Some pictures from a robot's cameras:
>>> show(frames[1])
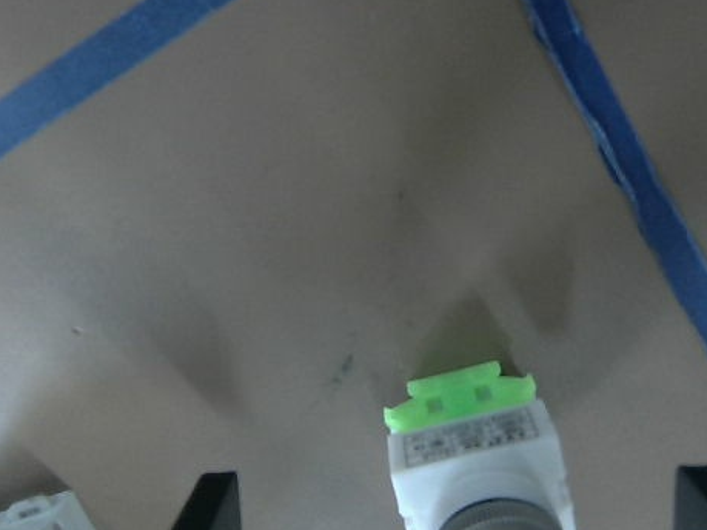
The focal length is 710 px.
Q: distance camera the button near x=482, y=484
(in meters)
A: Roughly 0.14 m
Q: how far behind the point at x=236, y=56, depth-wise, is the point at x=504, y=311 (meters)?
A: Roughly 0.02 m
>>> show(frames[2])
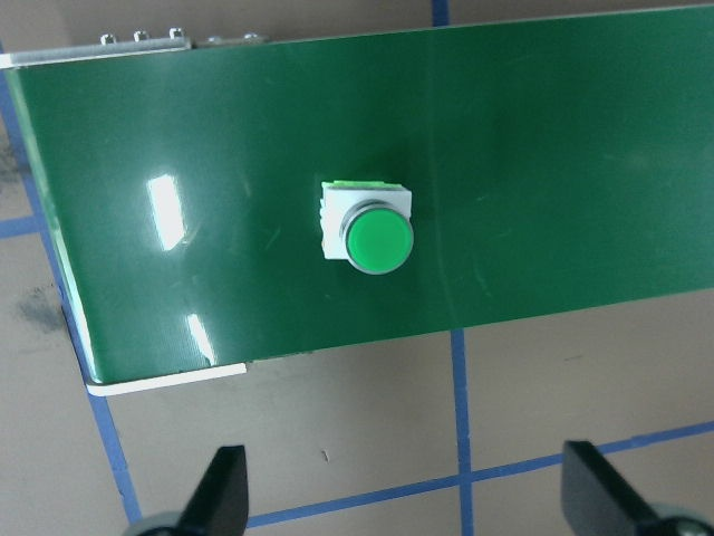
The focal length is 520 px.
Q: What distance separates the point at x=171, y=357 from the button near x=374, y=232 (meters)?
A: Roughly 0.12 m
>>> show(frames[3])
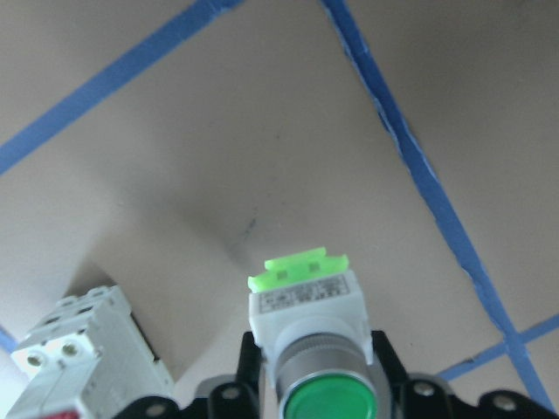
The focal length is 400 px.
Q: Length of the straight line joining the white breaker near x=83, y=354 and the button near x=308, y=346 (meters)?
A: Roughly 0.12 m
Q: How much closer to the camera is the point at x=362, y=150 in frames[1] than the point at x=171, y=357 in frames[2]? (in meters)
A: 0.10 m
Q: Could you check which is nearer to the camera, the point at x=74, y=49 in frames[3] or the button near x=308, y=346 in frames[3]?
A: The button near x=308, y=346 in frames[3]
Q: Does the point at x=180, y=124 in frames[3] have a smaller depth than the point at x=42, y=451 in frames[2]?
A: Yes
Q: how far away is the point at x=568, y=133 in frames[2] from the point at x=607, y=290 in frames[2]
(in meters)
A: Roughly 0.09 m
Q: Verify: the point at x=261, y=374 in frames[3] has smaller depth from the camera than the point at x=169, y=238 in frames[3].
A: Yes
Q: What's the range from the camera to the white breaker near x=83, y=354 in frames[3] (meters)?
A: Roughly 0.18 m
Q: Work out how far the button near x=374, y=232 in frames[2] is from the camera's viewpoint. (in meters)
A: Roughly 0.21 m
